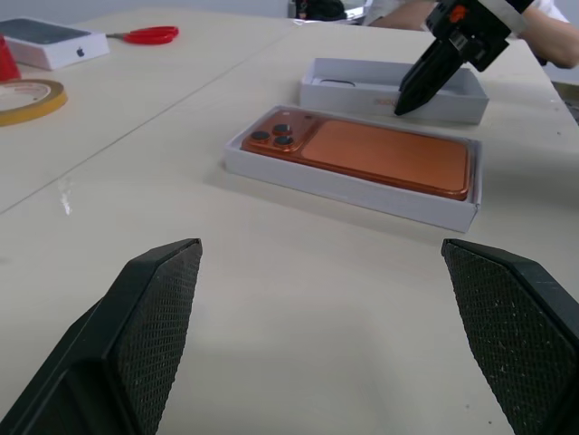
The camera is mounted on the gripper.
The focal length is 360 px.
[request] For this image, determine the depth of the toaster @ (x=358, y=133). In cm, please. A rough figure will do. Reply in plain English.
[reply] I don't see any toaster in this image.
[request] What is the depth value of the spot at pixel (x=164, y=263)? In cm, please. A rough figure will do. Reply in plain English.
[reply] In this image, the depth of the spot at pixel (x=164, y=263) is roughly 8 cm.
[request] Are the camera and the white box @ (x=343, y=186) separated by more than 39 cm? Reply YES or NO.
[reply] NO
[request] Guess how far the spot at pixel (x=245, y=136) is from the lens. In cm, please. A rough figure will do. Reply in plain English.
[reply] The range from the camera to the spot at pixel (x=245, y=136) is 27 cm.
